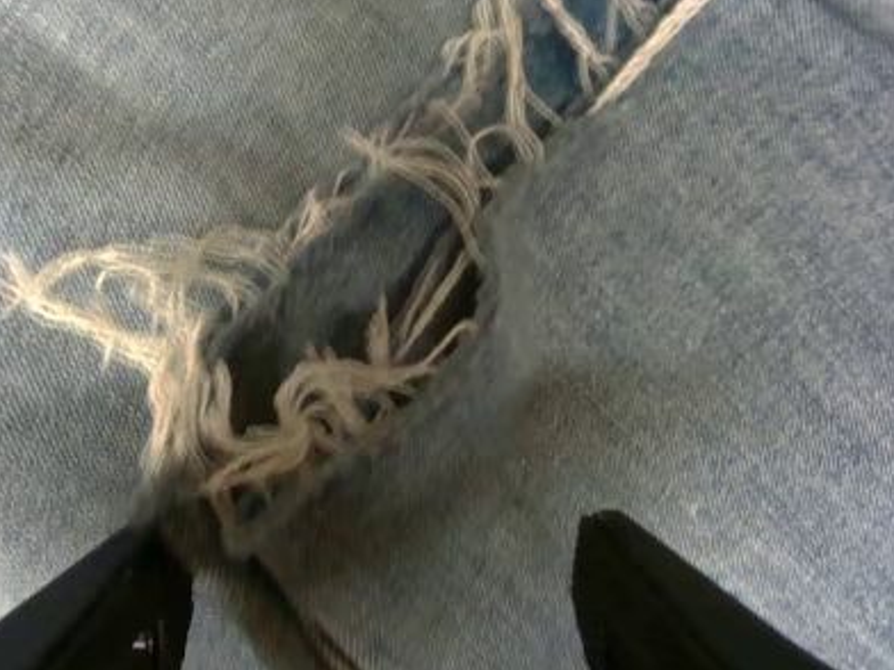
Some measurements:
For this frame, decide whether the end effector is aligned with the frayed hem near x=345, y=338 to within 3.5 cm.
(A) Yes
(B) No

(A)

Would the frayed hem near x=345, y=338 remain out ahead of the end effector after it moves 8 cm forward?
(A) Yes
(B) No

(B)

